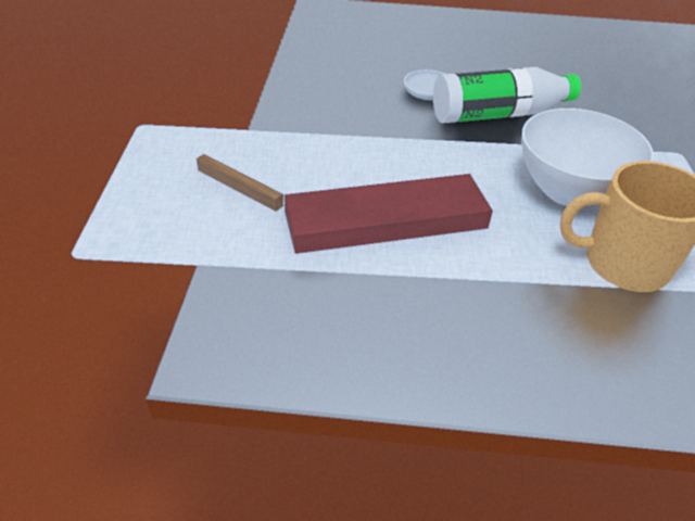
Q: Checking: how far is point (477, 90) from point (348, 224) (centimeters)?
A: approx. 25 centimeters
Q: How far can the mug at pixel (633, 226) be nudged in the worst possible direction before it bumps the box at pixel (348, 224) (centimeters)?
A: approx. 6 centimeters
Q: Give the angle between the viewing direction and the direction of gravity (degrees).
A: approx. 46°
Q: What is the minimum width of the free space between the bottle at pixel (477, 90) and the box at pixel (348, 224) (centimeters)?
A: approx. 11 centimeters
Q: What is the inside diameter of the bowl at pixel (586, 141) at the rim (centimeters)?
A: approx. 12 centimeters
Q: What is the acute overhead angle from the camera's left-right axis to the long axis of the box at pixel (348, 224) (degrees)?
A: approx. 13°
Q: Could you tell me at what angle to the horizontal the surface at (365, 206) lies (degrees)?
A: approx. 0°
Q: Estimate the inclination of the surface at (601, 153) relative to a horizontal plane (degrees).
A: approx. 56°
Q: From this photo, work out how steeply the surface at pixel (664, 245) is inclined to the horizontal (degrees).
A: approx. 89°
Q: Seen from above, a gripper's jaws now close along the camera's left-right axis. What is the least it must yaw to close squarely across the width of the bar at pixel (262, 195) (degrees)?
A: approx. 56°
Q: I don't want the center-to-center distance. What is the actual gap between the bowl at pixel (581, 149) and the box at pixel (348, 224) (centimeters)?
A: approx. 5 centimeters
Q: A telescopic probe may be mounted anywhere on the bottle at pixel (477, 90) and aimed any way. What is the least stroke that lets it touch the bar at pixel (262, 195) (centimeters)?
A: approx. 22 centimeters
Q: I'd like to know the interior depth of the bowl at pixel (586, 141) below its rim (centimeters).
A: approx. 6 centimeters
